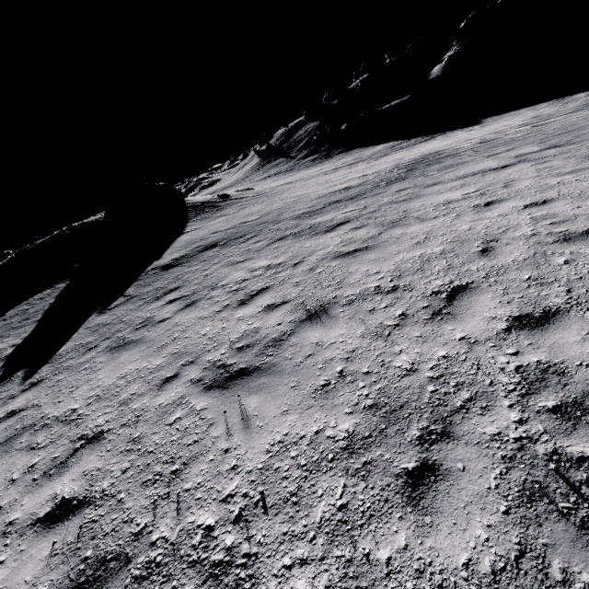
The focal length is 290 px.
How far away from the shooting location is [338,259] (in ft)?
22.9

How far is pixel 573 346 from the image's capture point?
2.94 m

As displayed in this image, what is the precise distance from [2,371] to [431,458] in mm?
11499

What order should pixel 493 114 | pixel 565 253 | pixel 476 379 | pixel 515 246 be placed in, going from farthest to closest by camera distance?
pixel 493 114 → pixel 515 246 → pixel 565 253 → pixel 476 379

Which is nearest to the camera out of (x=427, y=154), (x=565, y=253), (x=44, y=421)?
(x=565, y=253)

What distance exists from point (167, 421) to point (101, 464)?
2.94 ft

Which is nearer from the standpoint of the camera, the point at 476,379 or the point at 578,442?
the point at 578,442

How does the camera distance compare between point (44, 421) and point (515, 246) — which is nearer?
point (515, 246)

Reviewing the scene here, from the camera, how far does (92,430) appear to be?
455cm

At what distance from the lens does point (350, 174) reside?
21.5m

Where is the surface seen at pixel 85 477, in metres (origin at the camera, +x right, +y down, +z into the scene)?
(-2.66, 2.32, 3.74)

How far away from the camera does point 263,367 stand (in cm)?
440

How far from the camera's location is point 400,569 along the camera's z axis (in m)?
1.97

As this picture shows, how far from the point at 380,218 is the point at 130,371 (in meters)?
7.52

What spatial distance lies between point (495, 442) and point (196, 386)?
3843mm

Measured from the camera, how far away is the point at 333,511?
7.91ft

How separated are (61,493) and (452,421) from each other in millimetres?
4617

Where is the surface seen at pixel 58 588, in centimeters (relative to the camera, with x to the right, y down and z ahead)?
(-213, 265, 265)

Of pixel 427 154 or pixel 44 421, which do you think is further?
pixel 427 154

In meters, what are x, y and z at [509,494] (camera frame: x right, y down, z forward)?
(1.54, 1.43, 2.11)

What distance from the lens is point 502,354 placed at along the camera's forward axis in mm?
3131

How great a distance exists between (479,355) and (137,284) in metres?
11.9

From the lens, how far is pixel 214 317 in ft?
21.5
